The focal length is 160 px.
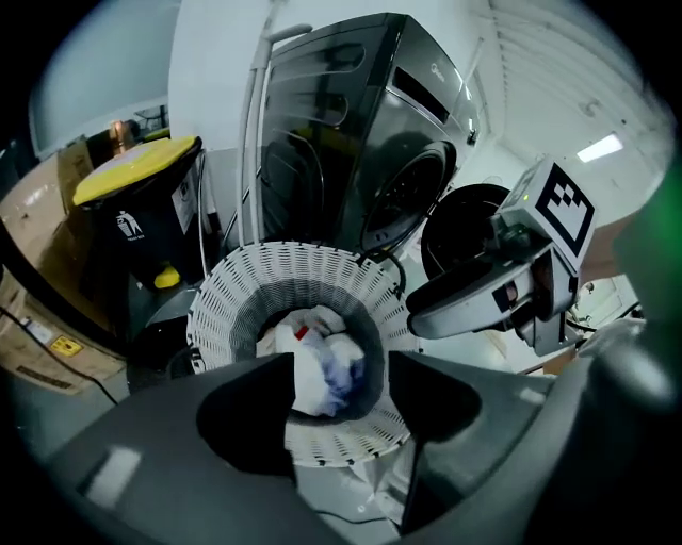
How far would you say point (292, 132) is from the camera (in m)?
0.30

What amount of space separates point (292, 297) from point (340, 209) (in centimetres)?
31.7

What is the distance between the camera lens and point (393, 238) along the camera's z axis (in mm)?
626

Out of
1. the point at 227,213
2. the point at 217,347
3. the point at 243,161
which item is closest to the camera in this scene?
the point at 217,347

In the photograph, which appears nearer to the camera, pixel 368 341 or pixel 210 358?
pixel 210 358

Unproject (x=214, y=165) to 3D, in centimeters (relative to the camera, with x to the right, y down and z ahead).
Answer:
(-46.5, -39.4, 42.0)

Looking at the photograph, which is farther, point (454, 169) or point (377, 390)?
point (454, 169)

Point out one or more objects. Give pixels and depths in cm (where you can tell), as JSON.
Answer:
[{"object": "pale garment", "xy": [313, 368]}, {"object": "white woven basket", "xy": [229, 299], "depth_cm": 29.2}, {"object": "dark washing machine", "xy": [351, 139], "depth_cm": 20.4}, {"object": "yellow lid", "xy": [140, 170]}]

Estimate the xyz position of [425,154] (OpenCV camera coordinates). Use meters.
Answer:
(0.184, -0.268, 0.287)

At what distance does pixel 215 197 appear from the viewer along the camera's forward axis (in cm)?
50.6

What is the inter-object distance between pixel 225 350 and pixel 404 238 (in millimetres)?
707

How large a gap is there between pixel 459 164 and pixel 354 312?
0.62 m

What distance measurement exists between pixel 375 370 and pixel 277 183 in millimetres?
618

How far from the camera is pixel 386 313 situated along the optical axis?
36.5 centimetres

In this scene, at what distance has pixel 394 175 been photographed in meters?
0.29

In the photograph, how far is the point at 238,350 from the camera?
30.2 centimetres

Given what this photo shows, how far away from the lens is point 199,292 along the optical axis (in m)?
0.21

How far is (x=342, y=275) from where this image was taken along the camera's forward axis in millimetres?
411
